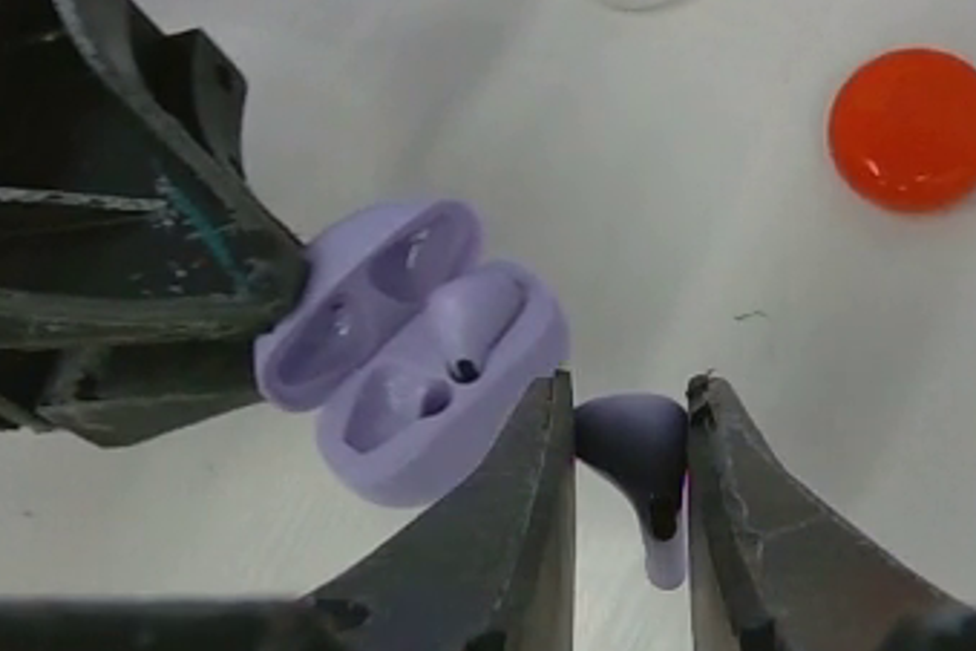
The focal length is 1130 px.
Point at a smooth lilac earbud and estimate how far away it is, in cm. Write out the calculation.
Location: (473, 309)
Opposite edges: (438, 342), (524, 302)
Size in the image = sqrt((524 - 438)^2 + (342 - 302)^2) = 95 px
Physical size: about 1.6 cm
Distance from the camera = focal length * physical size / size in the image = 1130 * 1.6 / 95 = 19.0 cm
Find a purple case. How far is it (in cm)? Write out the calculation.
Location: (410, 341)
Opposite edges: (318, 428), (492, 260)
Size in the image = sqrt((492 - 318)^2 + (428 - 260)^2) = 242 px
Physical size: about 4.1 cm
Distance from the camera = focal length * physical size / size in the image = 1130 * 4.1 / 242 = 19.1 cm
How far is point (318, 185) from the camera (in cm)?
37.8
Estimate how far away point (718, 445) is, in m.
0.11
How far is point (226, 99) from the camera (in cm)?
27.0
